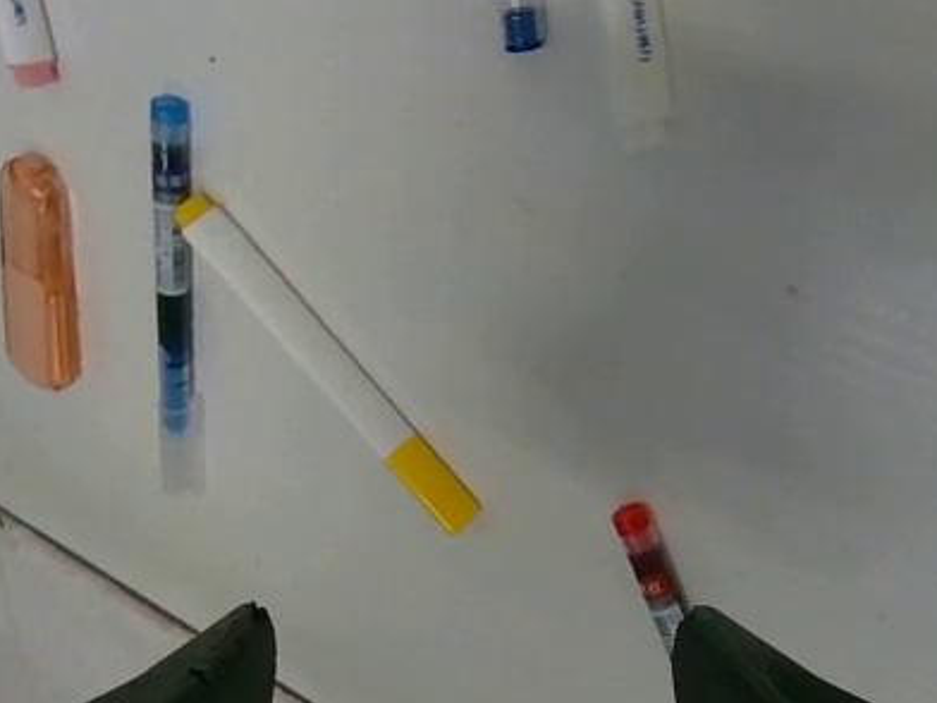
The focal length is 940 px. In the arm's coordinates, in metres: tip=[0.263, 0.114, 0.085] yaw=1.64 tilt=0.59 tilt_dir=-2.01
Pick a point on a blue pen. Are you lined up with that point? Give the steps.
Blue pen: pixel (168, 111)
Going straight down, the gripper lands at: (689, 374)
Gap right in the image ≈ -0.149 m
Gap up in the image ≈ 0.046 m
Image right, in the arm's axes = (cos(yaw), sin(yaw)) = (cos(1.64), sin(1.64)) = (-0.069, 0.998)
Image up, in the arm's axes = (-sin(yaw), cos(yaw)) = (-0.998, -0.069)
Move = gap right × image right + gap up × image up = -0.149 × (-0.069, 0.998) + 0.046 × (-0.998, -0.069) = (-0.036, -0.152) m
New position = tip + move = (0.263, 0.114) + (-0.036, -0.152) = (0.227, -0.038) m
Distance to move = √((-0.036)² + (-0.152)²) = 0.156 m
Lined up (within 0.02 m)? 0.156 ≥ 0.02, so no
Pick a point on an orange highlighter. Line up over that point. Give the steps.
Orange highlighter: pixel (34, 199)
Going straight down, the gripper lands at: (689, 374)
Gap right in the image ≈ -0.213 m
Gap up in the image ≈ 0.014 m
Image right, in the arm's axes = (cos(yaw), sin(yaw)) = (cos(1.64), sin(1.64)) = (-0.069, 0.998)
Image up, in the arm's axes = (-sin(yaw), cos(yaw)) = (-0.998, -0.069)
Move = gap right × image right + gap up × image up = -0.213 × (-0.069, 0.998) + 0.014 × (-0.998, -0.069) = (0.001, -0.214) m
New position = tip + move = (0.263, 0.114) + (0.001, -0.214) = (0.264, -0.100) m
Distance to move = √(0.001² + (-0.214)²) = 0.214 m
Lined up before the move (within 0.02 m)? 0.214 ≥ 0.02, so no
